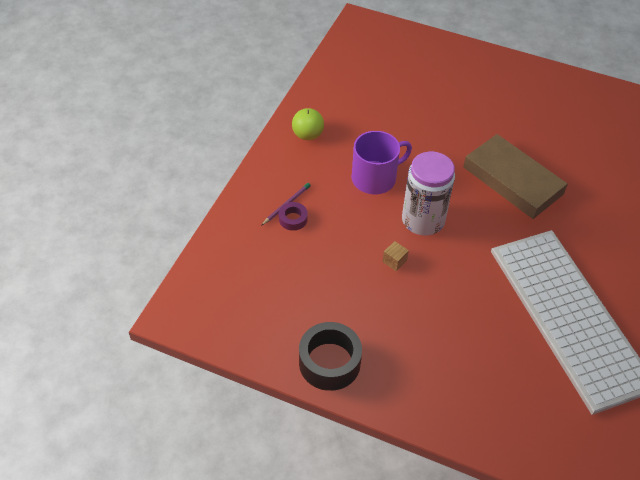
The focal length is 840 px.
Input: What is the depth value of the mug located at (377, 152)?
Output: 171 cm
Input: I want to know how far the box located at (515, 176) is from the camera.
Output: 167 cm
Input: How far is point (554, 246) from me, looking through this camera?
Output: 158 cm
